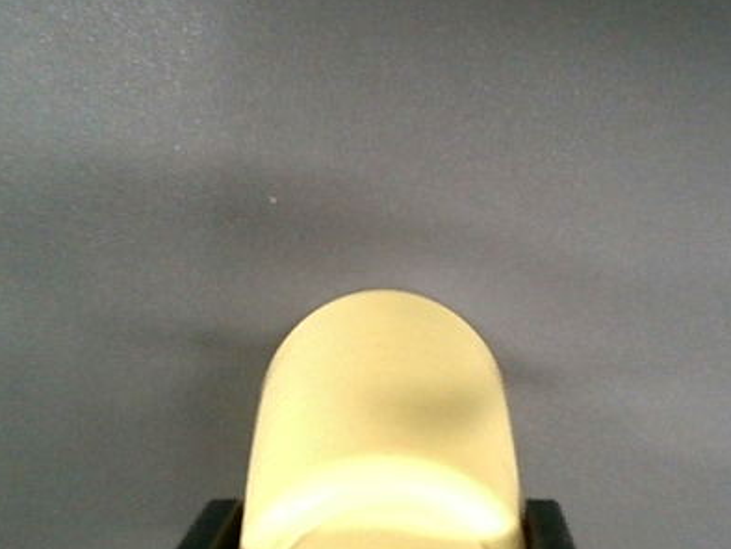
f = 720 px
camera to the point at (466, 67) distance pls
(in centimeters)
~19.1 cm
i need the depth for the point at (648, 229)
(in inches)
~7.8 in
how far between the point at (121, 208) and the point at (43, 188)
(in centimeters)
~2.1 cm
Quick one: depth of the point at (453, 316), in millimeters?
~201 mm
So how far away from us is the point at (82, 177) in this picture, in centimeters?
~19.8 cm
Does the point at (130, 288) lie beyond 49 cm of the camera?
no
